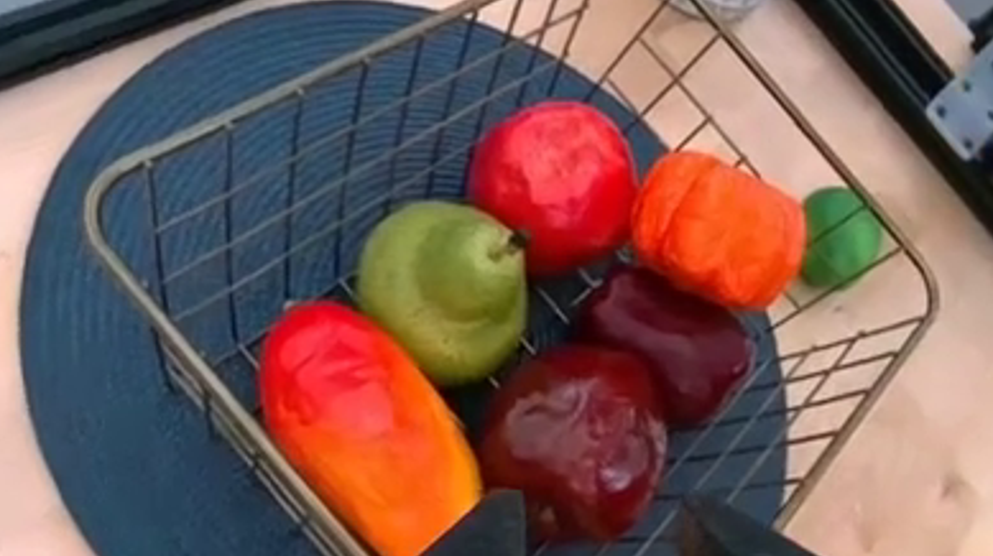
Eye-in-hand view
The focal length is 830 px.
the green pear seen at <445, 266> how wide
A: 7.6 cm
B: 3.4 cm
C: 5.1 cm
A

